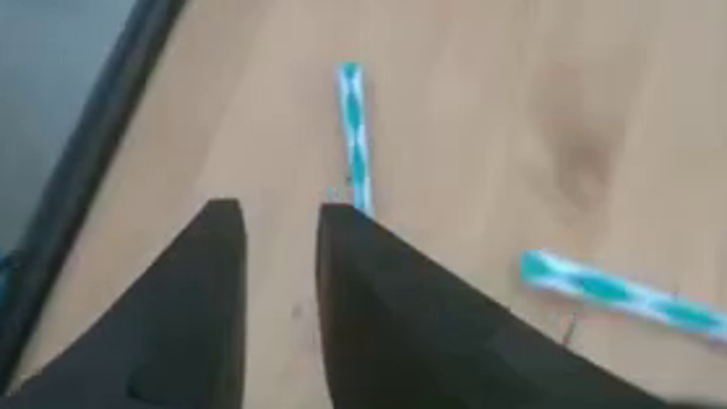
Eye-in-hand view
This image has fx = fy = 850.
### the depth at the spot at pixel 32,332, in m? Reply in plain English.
Looking through the camera, the spot at pixel 32,332 is about 0.406 metres away.

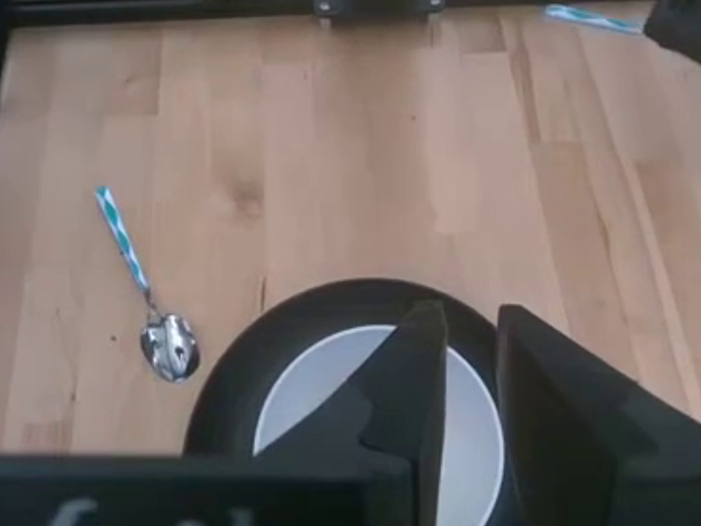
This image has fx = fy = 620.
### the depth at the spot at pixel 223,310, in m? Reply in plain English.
Looking through the camera, the spot at pixel 223,310 is about 0.499 metres away.

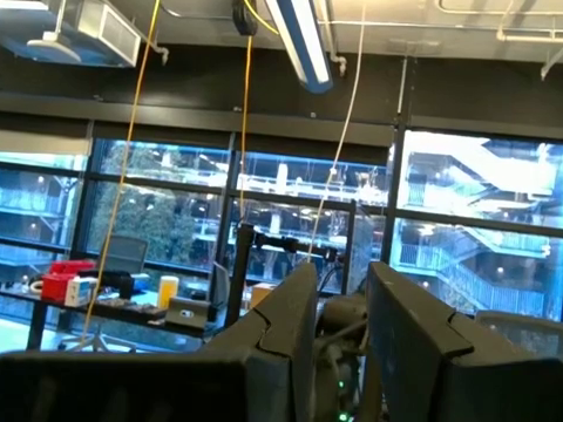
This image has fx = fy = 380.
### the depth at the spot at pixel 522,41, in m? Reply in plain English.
Looking through the camera, the spot at pixel 522,41 is about 3.025 metres away.

